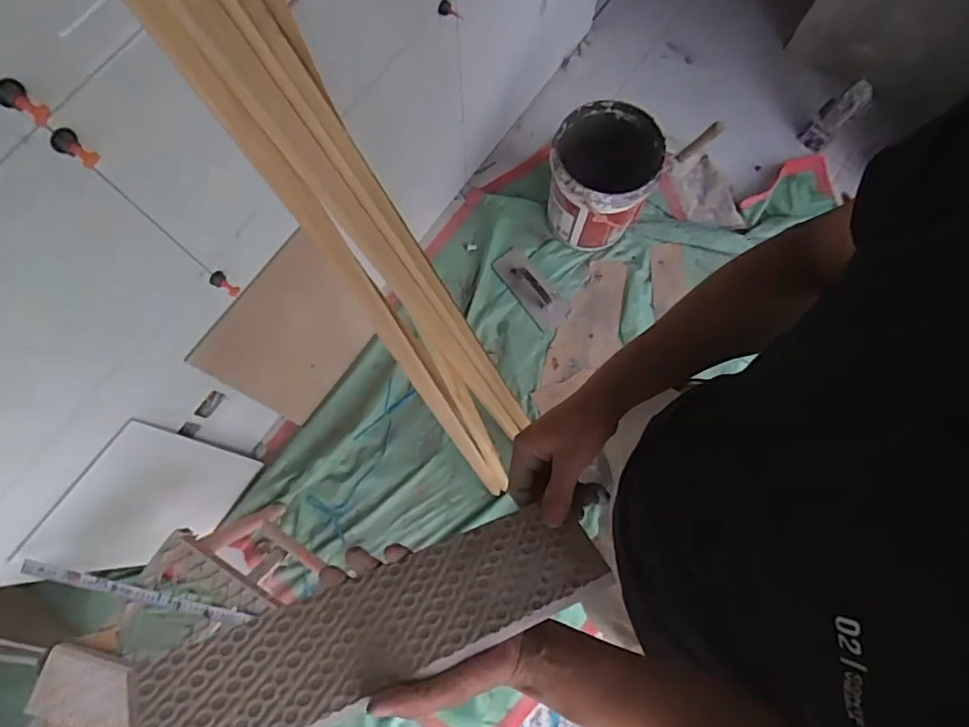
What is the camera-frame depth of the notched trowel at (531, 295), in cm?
180.4
